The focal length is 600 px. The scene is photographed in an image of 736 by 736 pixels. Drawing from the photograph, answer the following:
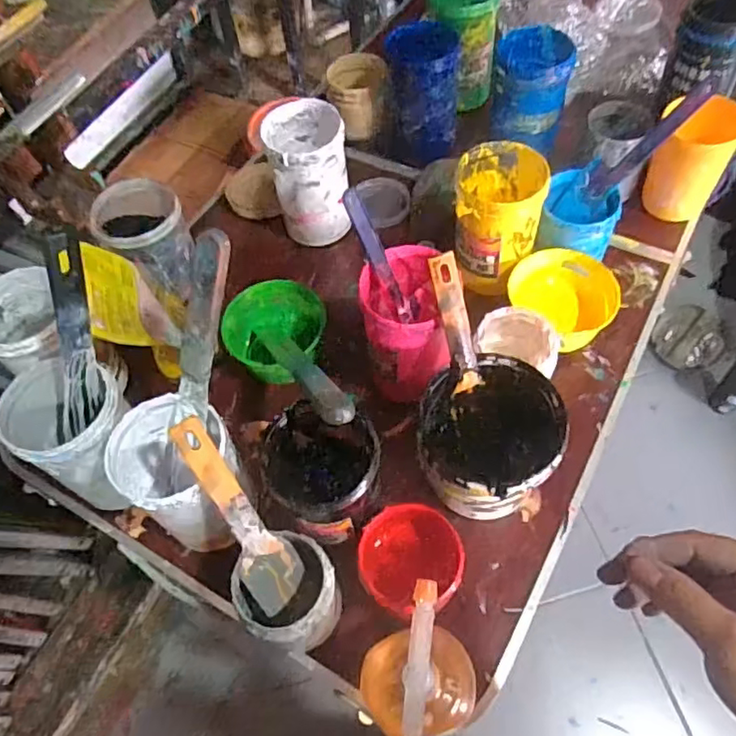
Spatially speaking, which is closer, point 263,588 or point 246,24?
point 263,588

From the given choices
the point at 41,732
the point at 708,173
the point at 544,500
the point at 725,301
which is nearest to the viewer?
the point at 544,500

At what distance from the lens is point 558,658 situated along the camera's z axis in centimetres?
112.8

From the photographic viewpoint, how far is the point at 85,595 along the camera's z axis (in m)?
1.12

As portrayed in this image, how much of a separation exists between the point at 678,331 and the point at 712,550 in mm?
1308

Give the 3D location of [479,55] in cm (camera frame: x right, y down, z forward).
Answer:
(15.4, -43.3, 82.7)

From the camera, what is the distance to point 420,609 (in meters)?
0.40

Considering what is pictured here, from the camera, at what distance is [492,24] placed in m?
0.80

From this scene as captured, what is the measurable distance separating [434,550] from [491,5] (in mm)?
699

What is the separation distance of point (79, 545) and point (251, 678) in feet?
1.37

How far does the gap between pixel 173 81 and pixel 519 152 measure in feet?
5.09

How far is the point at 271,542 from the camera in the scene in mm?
492

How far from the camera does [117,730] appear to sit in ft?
3.70

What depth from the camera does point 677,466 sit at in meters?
1.37

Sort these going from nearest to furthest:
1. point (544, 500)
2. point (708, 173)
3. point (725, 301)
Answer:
point (544, 500), point (708, 173), point (725, 301)

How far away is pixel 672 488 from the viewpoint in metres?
1.36

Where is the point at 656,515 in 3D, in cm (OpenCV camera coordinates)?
(65.6, 33.5, 135.8)

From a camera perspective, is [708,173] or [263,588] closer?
[263,588]

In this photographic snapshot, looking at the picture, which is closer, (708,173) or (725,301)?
(708,173)

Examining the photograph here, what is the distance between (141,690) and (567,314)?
3.511 ft

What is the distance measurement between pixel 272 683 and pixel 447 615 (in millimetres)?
753

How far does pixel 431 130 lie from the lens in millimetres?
801

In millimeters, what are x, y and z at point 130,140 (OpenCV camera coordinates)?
(-716, -684, 1796)
